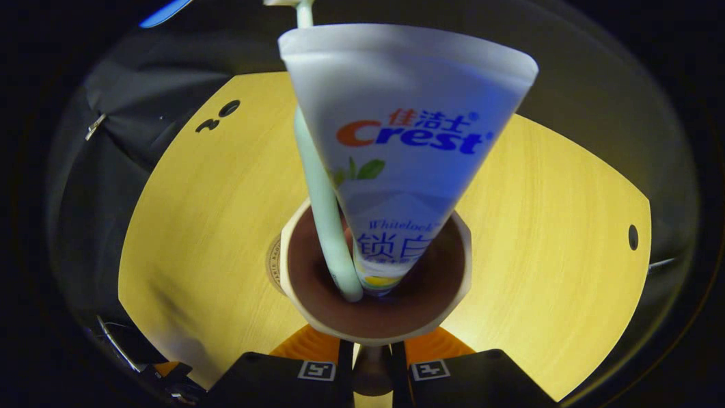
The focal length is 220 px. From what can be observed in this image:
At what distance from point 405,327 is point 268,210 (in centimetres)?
23.0

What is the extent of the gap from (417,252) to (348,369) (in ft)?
0.208

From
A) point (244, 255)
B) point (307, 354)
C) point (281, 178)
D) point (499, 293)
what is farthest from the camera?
point (281, 178)

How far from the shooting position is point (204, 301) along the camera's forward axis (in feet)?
0.745

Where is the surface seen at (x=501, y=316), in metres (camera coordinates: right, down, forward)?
(0.155, 0.143, 0.178)

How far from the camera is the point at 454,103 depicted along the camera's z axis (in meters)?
0.036

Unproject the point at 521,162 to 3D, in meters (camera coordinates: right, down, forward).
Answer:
(0.215, -0.066, 0.238)

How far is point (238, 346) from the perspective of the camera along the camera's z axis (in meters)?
0.200

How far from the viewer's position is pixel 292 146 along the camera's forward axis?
11.43 inches

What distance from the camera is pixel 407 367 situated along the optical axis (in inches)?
2.52

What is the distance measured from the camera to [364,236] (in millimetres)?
68

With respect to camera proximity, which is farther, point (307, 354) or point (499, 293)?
point (499, 293)

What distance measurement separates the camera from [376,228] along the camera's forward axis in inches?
2.54

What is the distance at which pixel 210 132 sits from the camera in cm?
34.0

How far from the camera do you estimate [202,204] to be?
281mm

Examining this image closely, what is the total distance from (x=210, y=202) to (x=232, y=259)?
4.38 inches

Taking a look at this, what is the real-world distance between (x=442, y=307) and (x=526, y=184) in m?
0.243

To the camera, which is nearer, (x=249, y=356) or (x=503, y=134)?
(x=249, y=356)

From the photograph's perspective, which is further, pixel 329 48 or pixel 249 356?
pixel 249 356

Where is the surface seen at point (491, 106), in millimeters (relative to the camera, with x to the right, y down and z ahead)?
(26, -23, 35)

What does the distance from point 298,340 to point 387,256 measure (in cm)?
7.0

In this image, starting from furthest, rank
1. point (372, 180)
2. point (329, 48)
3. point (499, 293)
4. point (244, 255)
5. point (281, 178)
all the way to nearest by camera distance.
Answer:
point (281, 178) > point (244, 255) > point (499, 293) > point (372, 180) > point (329, 48)

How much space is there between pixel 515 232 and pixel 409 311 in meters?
0.195
